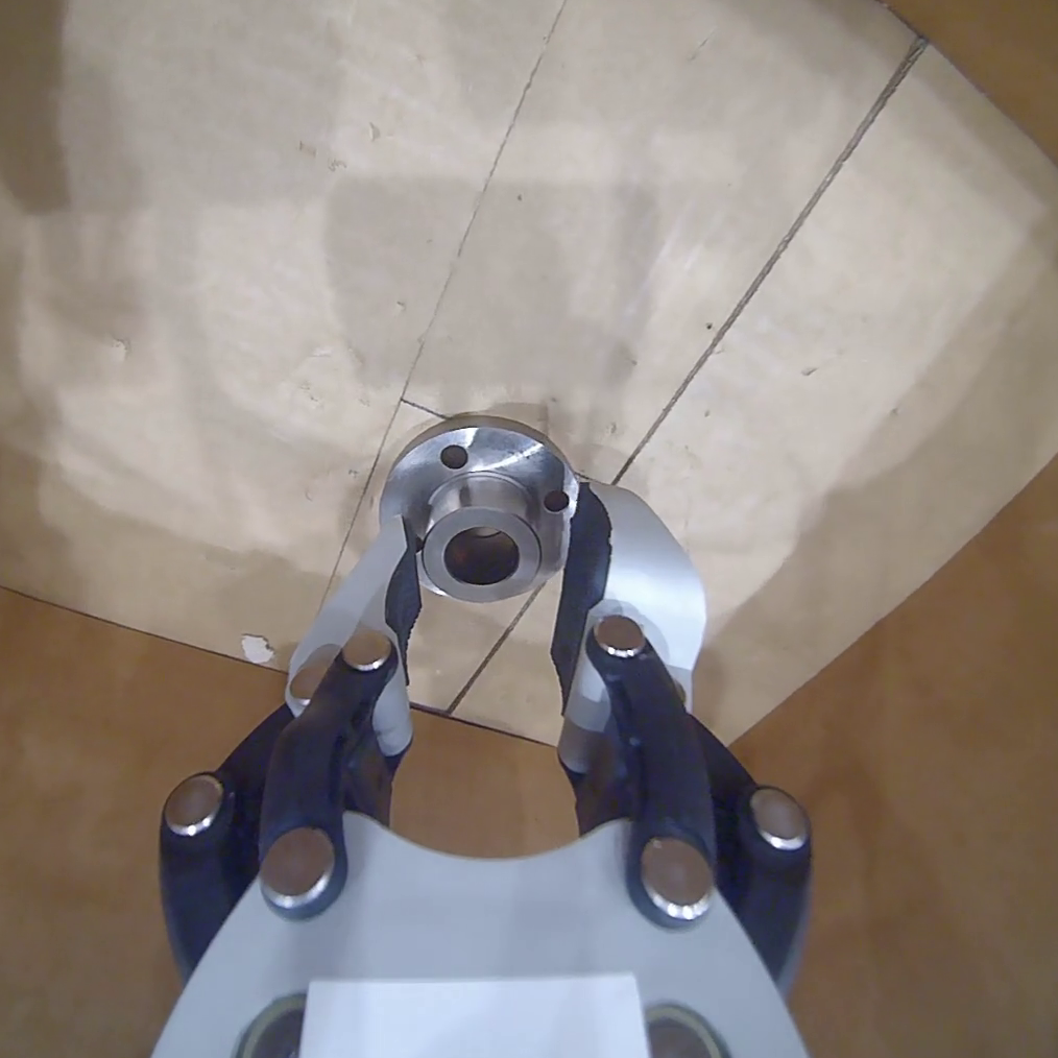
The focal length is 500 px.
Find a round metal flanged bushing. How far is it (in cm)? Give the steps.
Pixel: (482, 491)
Opposite edges: (457, 598), (497, 417)
Span in the image = sqrt((497 - 457)^2 + (598 - 417)^2) = 185 px
Real span: about 4.6 cm
Depth = focal length * real span / span in the image = 500 * 4.6 / 185 = 12.4 cm
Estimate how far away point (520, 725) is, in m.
0.196
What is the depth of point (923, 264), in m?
0.104
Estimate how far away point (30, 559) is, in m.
0.147
